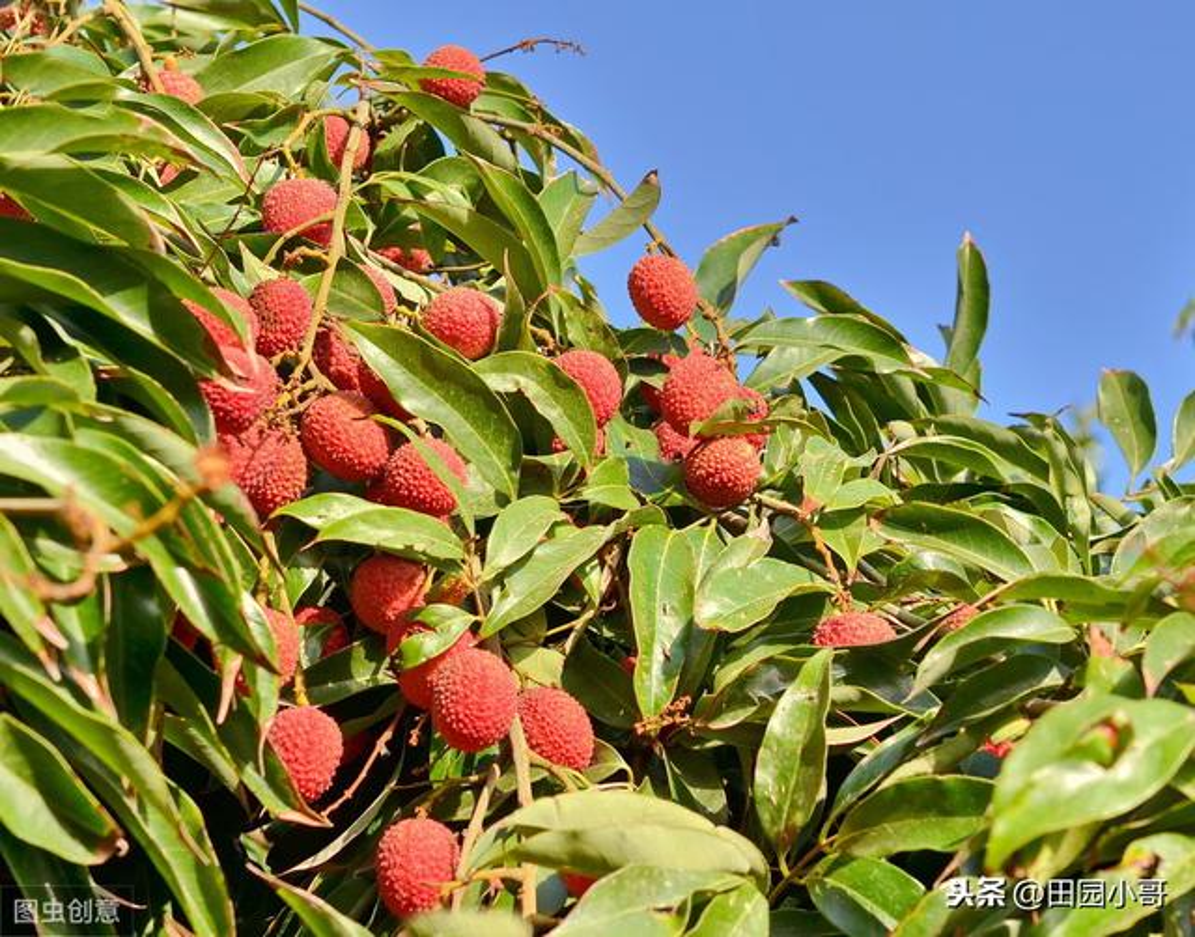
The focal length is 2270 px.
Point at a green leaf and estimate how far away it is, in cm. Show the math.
Pixel: (794, 756)
Opposite edges: (777, 853), (818, 652)
Size in the image = √((818 - 777)² + (853 - 652)²) = 205 px
Actual size ≈ 6.9 cm
Depth = focal length · actual size / size in the image = 2270 · 6.9 / 205 = 76.4 cm
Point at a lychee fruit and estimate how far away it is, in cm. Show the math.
Pixel: (415, 865)
Opposite edges: (398, 915), (430, 820)
Size in the image = √((430 - 398)² + (915 - 820)²) = 100 px
Actual size ≈ 3.3 cm
Depth = focal length · actual size / size in the image = 2270 · 3.3 / 100 = 74.9 cm
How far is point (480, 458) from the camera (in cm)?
83.4
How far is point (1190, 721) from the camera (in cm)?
64.1
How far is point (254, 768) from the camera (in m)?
0.745
